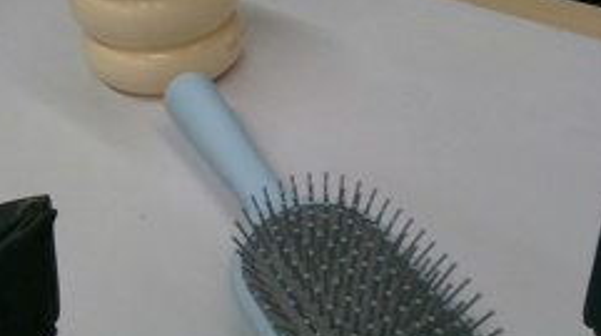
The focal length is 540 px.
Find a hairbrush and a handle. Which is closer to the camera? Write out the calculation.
Hairbrush: pixel (357, 304), depth ~ 19.3 cm
Handle: pixel (195, 103), depth ~ 28.4 cm
Compare the depths: 19.3 < 28.4
Answer: hairbrush
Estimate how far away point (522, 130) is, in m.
0.29
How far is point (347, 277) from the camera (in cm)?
20.1
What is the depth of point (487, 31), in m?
0.37
